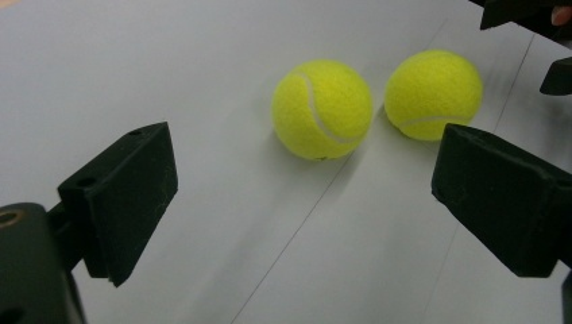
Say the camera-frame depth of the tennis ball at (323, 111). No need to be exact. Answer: Approximately 0.17 m.
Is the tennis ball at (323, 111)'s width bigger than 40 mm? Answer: Yes.
